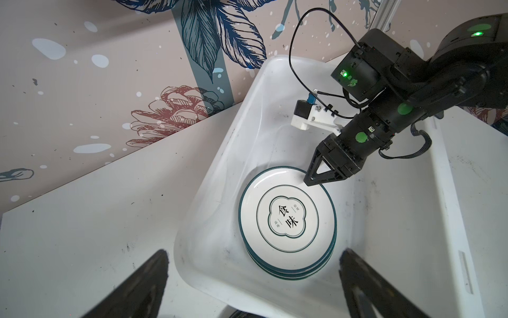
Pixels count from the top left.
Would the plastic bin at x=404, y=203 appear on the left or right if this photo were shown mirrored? left
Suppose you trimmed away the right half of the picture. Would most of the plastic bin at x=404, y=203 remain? no
